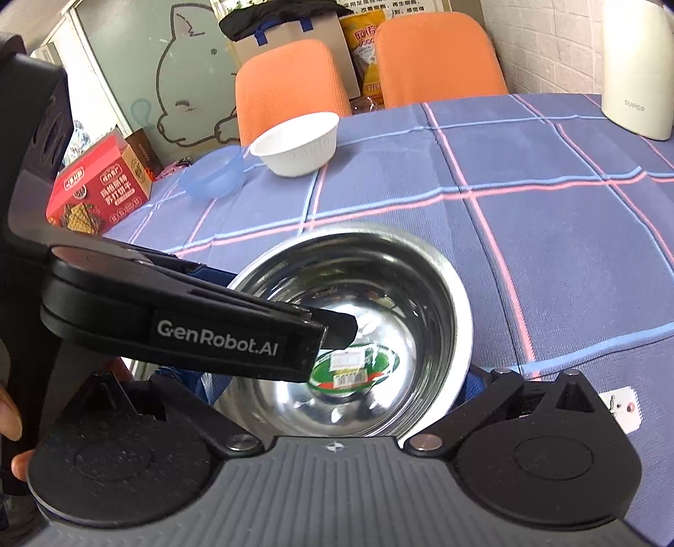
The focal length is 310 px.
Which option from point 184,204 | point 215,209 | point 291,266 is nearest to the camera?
point 291,266

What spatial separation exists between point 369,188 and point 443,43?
29.13 inches

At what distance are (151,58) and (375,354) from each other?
1.778m

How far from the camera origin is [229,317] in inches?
3.13

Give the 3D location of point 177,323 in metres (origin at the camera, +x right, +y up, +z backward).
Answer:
(-0.040, -0.012, -0.070)

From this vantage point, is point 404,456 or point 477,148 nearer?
point 404,456

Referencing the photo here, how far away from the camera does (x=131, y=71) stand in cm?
114.0

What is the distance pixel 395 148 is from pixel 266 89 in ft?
2.239

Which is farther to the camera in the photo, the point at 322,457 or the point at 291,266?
the point at 291,266

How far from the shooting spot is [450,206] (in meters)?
0.248

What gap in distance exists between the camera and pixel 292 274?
7.00 inches

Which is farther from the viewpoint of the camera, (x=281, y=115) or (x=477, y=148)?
(x=281, y=115)

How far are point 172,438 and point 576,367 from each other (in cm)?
18.1

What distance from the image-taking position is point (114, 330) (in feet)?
0.199

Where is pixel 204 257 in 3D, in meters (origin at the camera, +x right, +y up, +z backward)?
(-0.137, 0.018, -0.303)

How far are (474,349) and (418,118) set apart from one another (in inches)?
13.91

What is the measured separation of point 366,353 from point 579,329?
0.128m

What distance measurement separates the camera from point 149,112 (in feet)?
4.377

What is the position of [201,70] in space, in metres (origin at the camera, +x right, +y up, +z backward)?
(-0.666, 0.999, -1.182)

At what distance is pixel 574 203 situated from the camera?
0.679 ft

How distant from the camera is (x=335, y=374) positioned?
155 millimetres

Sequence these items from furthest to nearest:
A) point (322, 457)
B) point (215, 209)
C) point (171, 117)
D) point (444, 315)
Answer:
point (171, 117)
point (215, 209)
point (444, 315)
point (322, 457)

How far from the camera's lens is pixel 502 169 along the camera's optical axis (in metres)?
0.264
